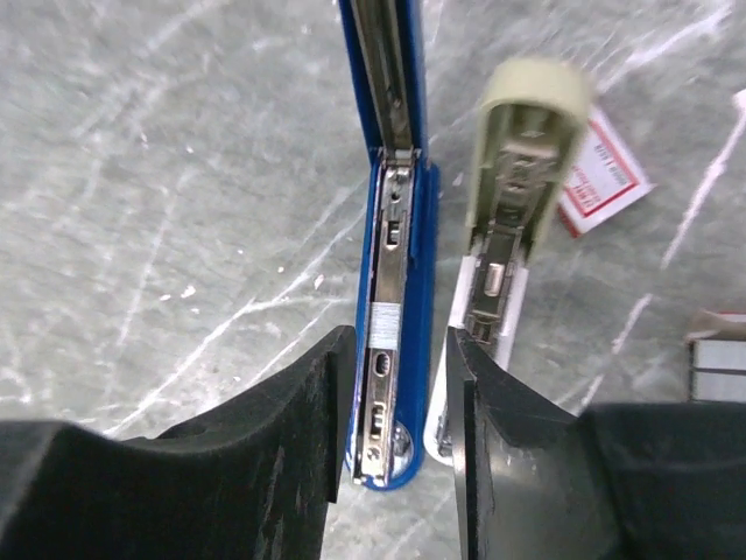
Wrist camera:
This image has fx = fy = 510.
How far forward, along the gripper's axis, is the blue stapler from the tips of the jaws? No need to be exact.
about 4 cm

